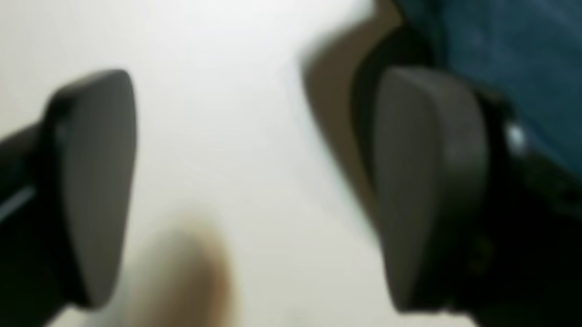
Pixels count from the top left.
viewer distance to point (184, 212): 0.165m.
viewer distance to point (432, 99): 0.086m.
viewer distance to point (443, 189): 0.081m.
